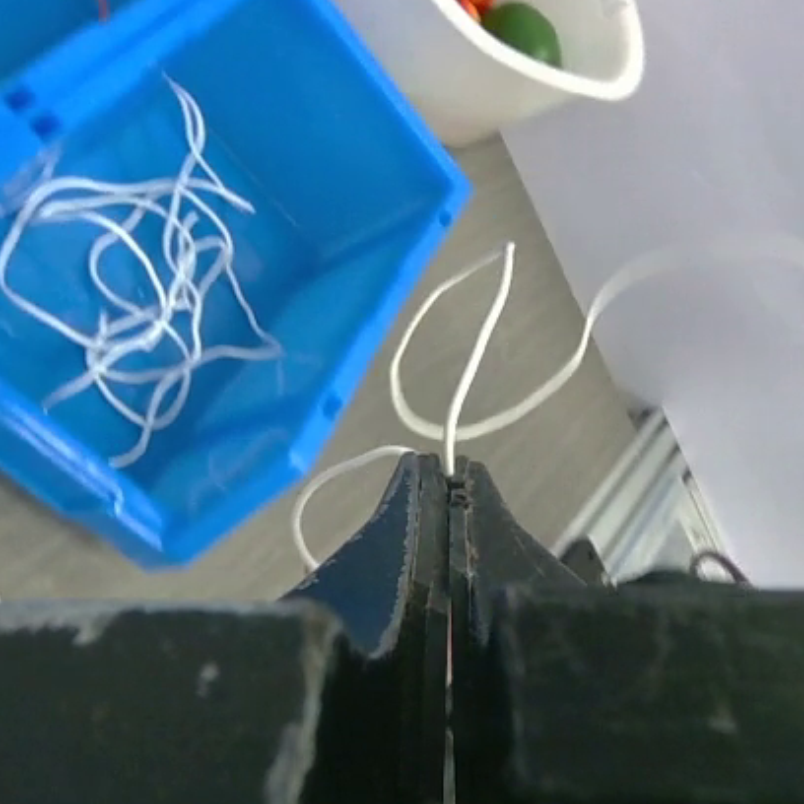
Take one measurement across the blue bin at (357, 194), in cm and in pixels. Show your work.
Real size: about 16.1 cm
Opposite edges: (12, 79), (309, 465)
Apparent size = sqrt((309 - 12)^2 + (465 - 79)^2) = 487 px
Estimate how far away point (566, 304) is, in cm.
68.6
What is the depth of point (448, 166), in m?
0.41
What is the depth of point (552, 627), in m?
0.03
